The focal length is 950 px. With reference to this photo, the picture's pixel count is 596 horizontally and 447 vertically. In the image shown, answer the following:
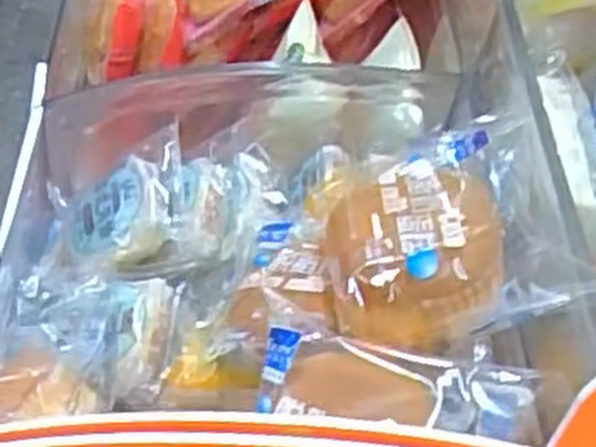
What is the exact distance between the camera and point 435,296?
1.244 ft

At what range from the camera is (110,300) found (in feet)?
1.58

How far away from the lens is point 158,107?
56.0 cm

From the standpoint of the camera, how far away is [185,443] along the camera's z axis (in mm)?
246

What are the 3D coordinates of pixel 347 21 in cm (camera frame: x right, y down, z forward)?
(3.2, -13.5, 65.1)

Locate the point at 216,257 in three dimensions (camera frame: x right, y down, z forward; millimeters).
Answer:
(-44, 18, 505)

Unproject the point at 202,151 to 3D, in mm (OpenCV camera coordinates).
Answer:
(-55, -41, 544)

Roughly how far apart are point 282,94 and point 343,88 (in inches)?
1.37

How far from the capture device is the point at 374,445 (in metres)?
0.25

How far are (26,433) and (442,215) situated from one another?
0.20 m

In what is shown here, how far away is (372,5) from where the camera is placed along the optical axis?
0.65m

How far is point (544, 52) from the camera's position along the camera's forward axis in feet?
1.64

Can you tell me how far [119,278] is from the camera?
50.0 centimetres

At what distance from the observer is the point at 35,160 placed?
563 mm
